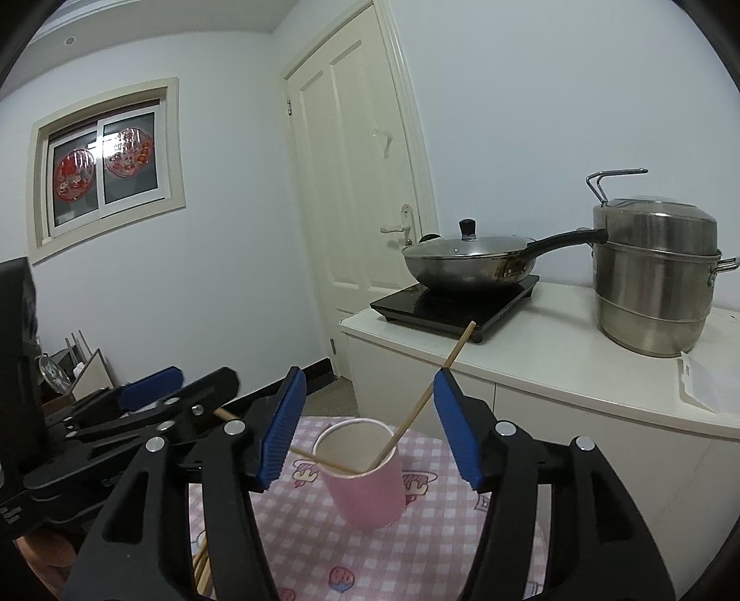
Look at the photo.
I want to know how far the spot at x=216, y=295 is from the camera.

1.395 m

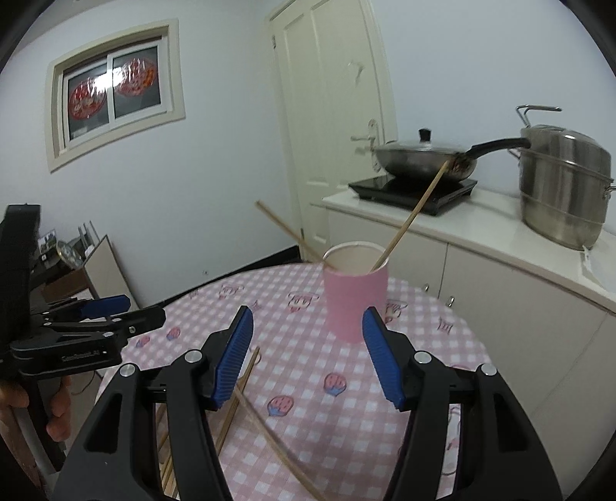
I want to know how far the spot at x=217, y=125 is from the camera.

1.320 m

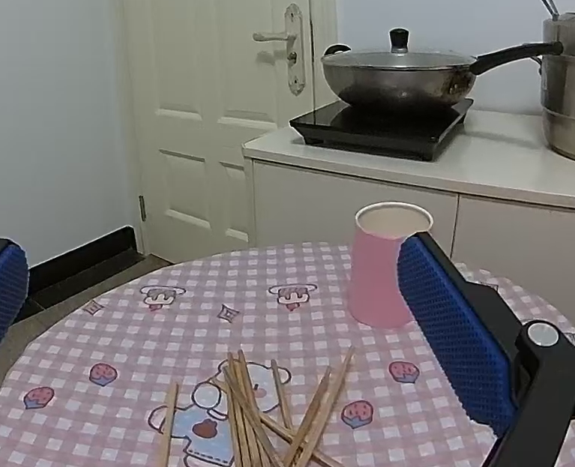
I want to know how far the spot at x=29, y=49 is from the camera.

1.331 m

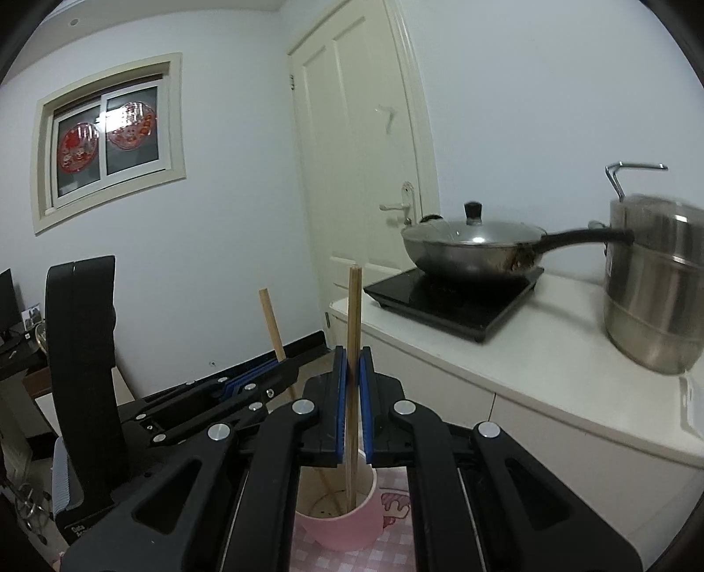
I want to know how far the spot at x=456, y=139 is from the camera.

0.689 m

